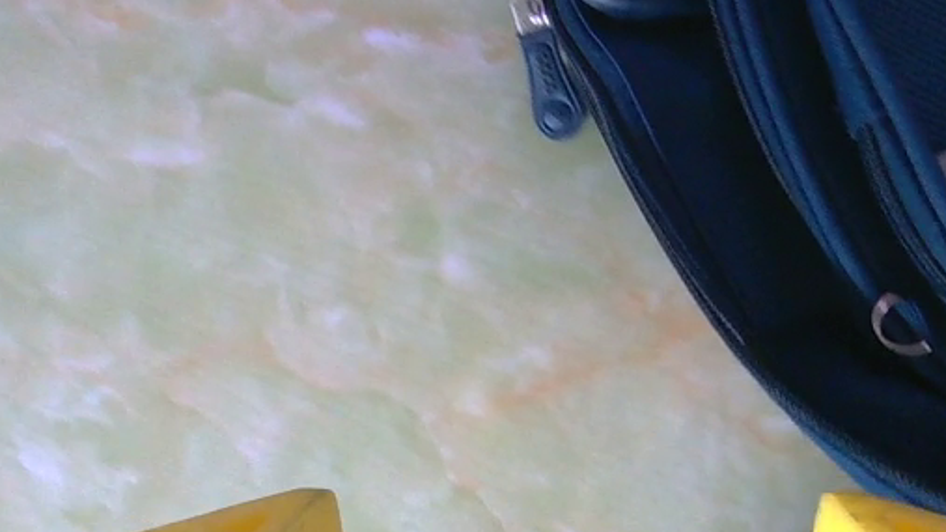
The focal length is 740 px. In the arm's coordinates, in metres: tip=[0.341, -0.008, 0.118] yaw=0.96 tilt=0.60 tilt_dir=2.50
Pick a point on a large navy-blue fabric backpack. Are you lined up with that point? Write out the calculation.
Large navy-blue fabric backpack: pixel (855, 38)
Going straight down, the gripper lands at: (567, 398)
Offset right in the image ≈ 0.055 m
Offset up in the image ≈ 0.077 m
Image right, in the arm's axes = (cos(yaw), sin(yaw)) = (cos(0.96), sin(0.96)) = (0.574, 0.819)
Image up, in the arm's axes = (-sin(yaw), cos(yaw)) = (-0.819, 0.574)
Move = offset right · image right + offset up · image up = 0.055 · (0.574, 0.819) + 0.077 · (-0.819, 0.574) = (-0.031, 0.089) m
New position = tip + move = (0.341, -0.008) + (-0.031, 0.089) = (0.310, 0.081) m
Distance to move = √((-0.031)² + 0.089²) = 0.094 m
Lined up (within 0.02 m)? 0.094 ≥ 0.02, so no
